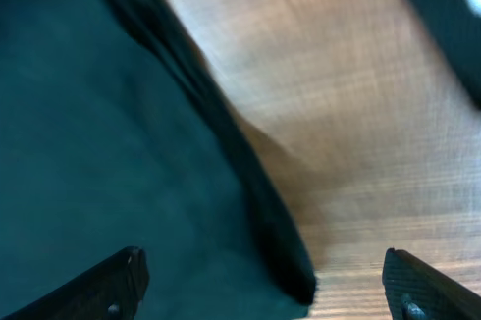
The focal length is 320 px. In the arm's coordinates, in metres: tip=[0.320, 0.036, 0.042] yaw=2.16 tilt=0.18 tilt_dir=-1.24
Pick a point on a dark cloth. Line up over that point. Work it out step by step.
Dark cloth: at (105, 160)
Where the gripper would land: (287, 176)
Gap right in the image ≈ -0.096 m
Gap up in the image ≈ -0.002 m
Image right, in the arm's axes = (cos(yaw), sin(yaw)) = (cos(2.16), sin(2.16)) = (-0.556, 0.831)
Image up, in the arm's axes = (-sin(yaw), cos(yaw)) = (-0.831, -0.556)
Move = gap right · image right + gap up · image up = -0.096 · (-0.556, 0.831) + (-0.002) · (-0.831, -0.556) = (0.055, -0.079) m
Target = tip + move = (0.320, 0.036) + (0.055, -0.079) = (0.375, -0.043) m
Length of the move = √(0.055² + (-0.079)²) = 0.096 m
Lined up already (within 0.02 m)? 0.096 ≥ 0.02, so no
